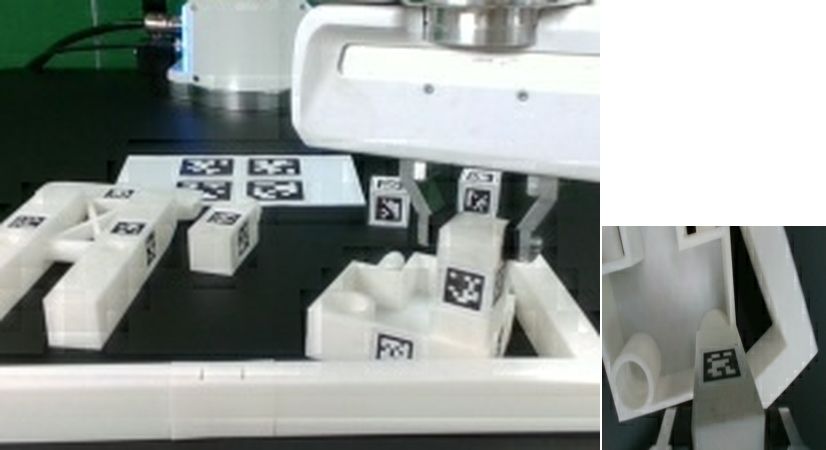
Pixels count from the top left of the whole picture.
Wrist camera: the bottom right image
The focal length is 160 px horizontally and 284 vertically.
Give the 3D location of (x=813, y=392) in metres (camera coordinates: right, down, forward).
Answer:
(0.108, 0.035, 0.175)

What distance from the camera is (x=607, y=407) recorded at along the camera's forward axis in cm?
16.2

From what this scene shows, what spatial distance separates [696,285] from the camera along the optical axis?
0.463ft

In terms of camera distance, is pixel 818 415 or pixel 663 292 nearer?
pixel 663 292

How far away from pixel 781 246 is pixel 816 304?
6.9 centimetres

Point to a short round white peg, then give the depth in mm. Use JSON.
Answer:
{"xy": [637, 376], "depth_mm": 150}

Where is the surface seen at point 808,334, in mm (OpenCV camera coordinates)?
(75, -1, 128)

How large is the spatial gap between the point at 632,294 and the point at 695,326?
0.057m

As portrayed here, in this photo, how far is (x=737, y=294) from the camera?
14.5 cm

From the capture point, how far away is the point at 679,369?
157 mm

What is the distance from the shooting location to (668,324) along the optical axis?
147 millimetres

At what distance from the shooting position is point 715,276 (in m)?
0.140

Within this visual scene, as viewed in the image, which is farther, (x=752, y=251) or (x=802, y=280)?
(x=802, y=280)

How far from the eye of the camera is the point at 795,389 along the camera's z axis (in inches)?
6.79

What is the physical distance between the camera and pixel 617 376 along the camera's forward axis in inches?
5.17

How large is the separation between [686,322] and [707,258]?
38mm

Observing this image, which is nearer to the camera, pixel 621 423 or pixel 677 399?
pixel 677 399

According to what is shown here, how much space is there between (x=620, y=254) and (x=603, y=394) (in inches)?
3.56
